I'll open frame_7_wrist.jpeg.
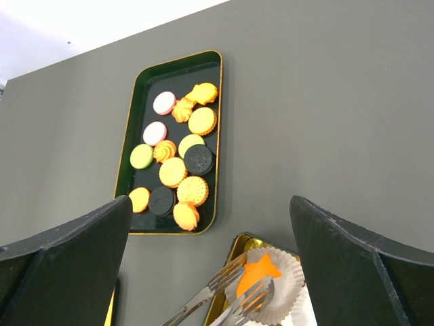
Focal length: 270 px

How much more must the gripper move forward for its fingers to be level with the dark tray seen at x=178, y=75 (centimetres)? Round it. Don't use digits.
Thirty-seven centimetres.

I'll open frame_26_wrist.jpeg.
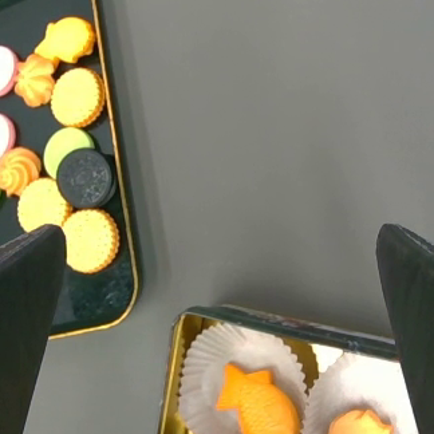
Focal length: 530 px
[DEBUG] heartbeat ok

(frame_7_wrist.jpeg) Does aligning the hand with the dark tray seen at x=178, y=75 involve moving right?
Nope.

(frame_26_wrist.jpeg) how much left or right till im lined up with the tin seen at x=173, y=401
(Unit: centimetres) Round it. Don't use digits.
Left three centimetres.

